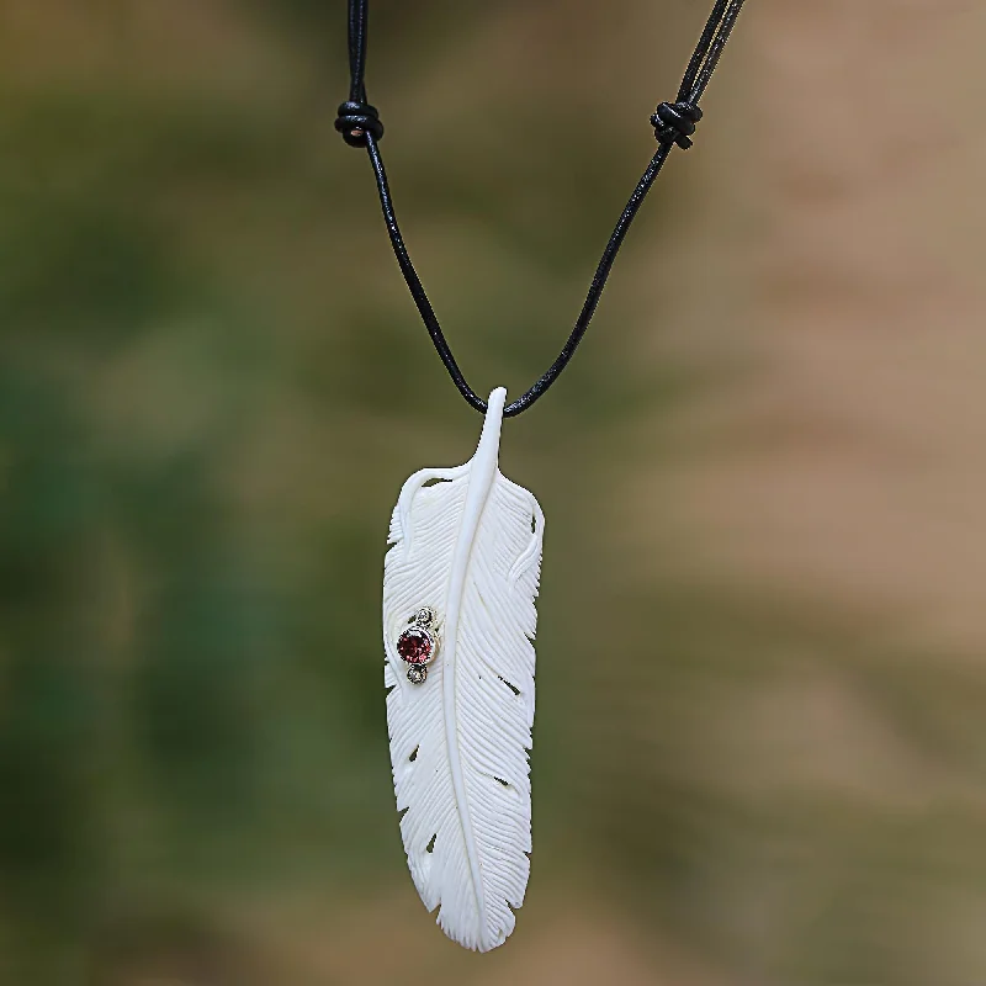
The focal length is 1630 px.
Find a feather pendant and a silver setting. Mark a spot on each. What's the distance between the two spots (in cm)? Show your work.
Feather pendant: at (462, 684), depth ≈ 21.3 cm
Silver setting: at (425, 631), depth ≈ 21.2 cm
Gap in the image plane ≈ 0.8 cm
Depth gap = 21.3 - 21.2 = 0.1 cm
Total distance = sqrt(gap in the image plane^2 + depth gap^2) = sqrt(0.8^2 + 0.1^2) = 0.8 cm
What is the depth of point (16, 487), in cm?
27.6
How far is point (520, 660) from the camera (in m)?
0.21
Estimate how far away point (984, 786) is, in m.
0.25
